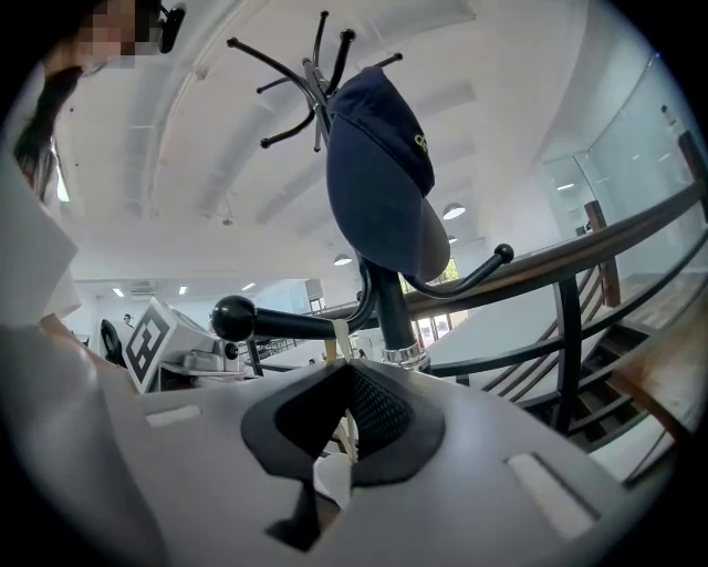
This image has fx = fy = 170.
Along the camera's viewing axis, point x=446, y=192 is 3.90 m out.
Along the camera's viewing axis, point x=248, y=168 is 2.32 m out.
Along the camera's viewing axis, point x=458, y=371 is 0.37 m out.
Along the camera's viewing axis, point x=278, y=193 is 3.17 m out.
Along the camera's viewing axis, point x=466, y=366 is 0.36 m out.
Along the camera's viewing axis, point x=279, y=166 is 2.54 m out.
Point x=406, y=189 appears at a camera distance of 0.11 m.
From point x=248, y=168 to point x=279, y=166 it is 0.55 m.
